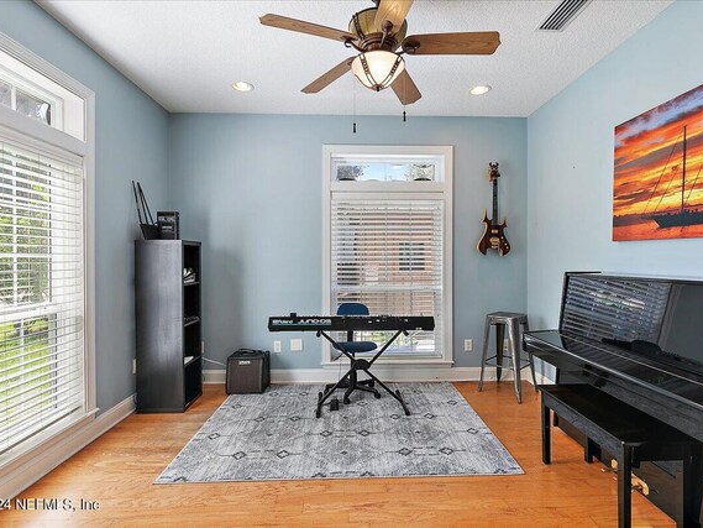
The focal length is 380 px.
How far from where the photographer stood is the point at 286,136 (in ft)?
12.4

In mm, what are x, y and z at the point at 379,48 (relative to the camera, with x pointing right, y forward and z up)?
(140, 1819, 1041)

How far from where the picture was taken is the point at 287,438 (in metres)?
2.66

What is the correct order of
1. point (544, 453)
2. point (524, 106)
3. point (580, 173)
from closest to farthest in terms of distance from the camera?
point (544, 453) < point (580, 173) < point (524, 106)

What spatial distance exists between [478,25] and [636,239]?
168cm

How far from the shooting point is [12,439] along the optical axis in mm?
2091

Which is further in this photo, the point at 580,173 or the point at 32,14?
the point at 580,173

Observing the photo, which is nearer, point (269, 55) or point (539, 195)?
point (269, 55)

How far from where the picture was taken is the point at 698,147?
1.93m

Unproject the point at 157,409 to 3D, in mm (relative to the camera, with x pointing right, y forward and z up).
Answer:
(-1602, 3155, -1207)

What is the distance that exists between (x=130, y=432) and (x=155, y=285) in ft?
3.66

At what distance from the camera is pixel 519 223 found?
3.82 meters

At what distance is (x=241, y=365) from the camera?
352 centimetres

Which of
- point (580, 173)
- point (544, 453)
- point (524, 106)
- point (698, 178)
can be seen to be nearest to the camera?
point (698, 178)

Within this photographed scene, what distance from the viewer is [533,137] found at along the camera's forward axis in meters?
3.72

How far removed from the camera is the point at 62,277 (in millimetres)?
2462

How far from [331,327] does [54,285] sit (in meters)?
1.84

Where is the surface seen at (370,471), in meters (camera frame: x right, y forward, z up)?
(0.11, 2.23, -1.23)

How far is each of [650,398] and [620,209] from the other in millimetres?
1444

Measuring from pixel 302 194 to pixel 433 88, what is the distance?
1558 mm

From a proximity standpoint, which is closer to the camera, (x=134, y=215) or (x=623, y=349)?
(x=623, y=349)

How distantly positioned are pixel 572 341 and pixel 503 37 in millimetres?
2018

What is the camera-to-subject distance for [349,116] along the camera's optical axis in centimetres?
379
